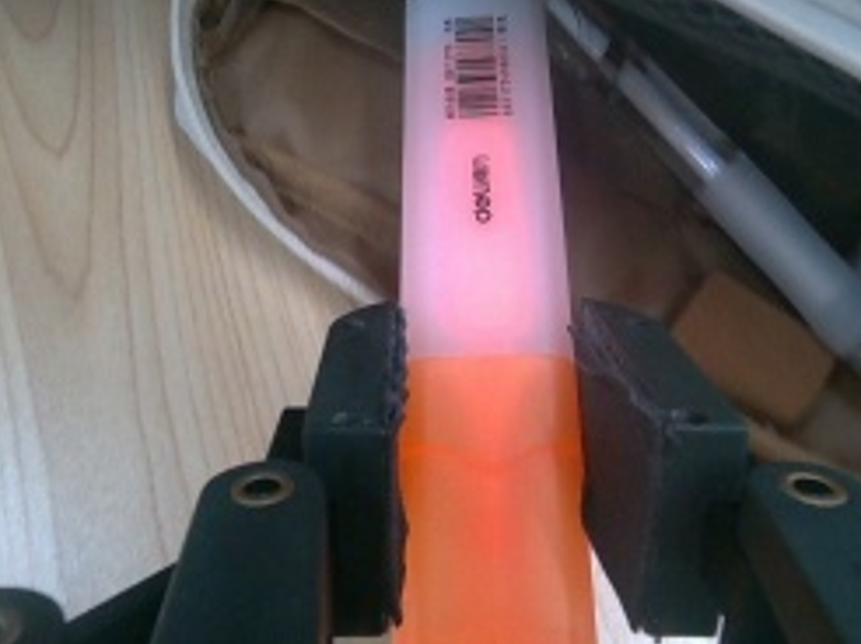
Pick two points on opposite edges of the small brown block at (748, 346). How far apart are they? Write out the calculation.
Real size ≈ 2.6 cm
Endpoints: (690, 302), (816, 397)
Size in the image = √((816 − 690)² + (397 − 302)²) = 158 px
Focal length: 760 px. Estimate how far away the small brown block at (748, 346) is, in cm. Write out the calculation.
Depth = focal length × real size ÷ size in the image = 760 × 2.6 ÷ 158 = 12.5 cm
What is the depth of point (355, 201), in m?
0.156
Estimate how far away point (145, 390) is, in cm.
15.1
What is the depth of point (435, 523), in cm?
7.8
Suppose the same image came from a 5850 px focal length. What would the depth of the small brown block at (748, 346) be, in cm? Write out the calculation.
Depth = focal length × real size ÷ size in the image = 5850 × 2.6 ÷ 158 = 96.3 cm
